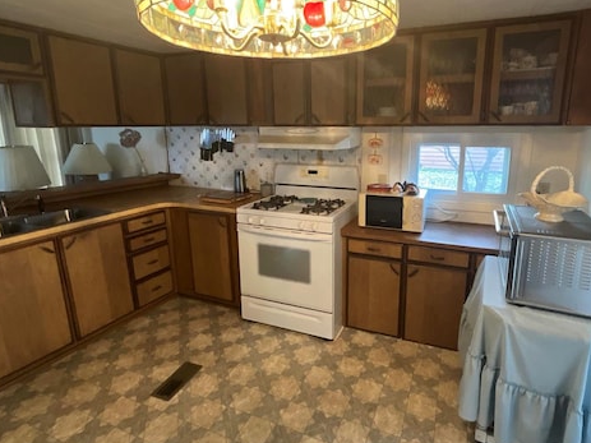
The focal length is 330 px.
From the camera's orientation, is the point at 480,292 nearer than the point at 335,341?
Yes

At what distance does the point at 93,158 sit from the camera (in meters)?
3.19

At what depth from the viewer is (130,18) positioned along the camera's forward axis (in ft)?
6.92

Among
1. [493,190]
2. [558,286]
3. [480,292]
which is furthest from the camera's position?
[493,190]

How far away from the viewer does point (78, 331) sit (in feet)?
8.69

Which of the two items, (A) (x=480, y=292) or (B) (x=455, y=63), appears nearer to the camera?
(A) (x=480, y=292)

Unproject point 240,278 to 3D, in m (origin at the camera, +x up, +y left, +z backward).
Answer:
(-0.46, 0.43, -2.88)

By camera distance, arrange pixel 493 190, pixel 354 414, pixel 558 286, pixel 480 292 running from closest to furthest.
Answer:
pixel 558 286 < pixel 480 292 < pixel 354 414 < pixel 493 190

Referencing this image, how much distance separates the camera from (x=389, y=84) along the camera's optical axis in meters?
2.29

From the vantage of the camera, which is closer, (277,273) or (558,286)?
(558,286)

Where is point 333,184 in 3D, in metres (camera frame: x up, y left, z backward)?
(0.34, -0.36, -2.91)

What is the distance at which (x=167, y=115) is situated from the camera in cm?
322

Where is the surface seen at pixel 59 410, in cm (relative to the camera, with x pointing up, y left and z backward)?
(-106, 133, -218)

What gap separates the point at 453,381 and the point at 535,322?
0.93 m

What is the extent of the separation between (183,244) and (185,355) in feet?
3.23

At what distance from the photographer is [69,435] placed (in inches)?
79.1

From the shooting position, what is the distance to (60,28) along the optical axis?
2390 mm

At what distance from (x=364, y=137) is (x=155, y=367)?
2.31 metres

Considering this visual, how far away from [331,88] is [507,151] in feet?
4.68

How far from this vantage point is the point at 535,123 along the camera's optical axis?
1915 millimetres

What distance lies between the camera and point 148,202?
305cm

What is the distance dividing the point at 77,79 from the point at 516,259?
10.4ft

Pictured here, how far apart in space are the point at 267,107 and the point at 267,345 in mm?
1890
